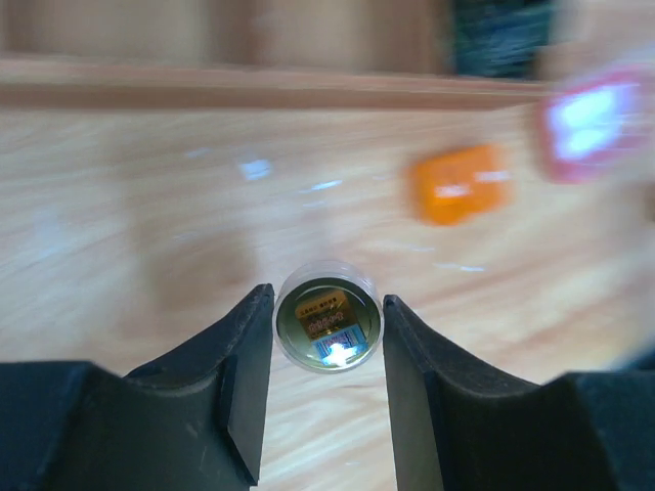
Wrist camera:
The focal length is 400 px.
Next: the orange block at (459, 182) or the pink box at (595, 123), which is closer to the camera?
the orange block
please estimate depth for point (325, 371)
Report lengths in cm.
13.4 centimeters
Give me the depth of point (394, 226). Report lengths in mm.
249 millimeters
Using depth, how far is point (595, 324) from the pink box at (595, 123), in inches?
7.1 inches
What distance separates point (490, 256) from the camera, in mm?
291 millimeters
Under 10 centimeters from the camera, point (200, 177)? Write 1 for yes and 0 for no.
0
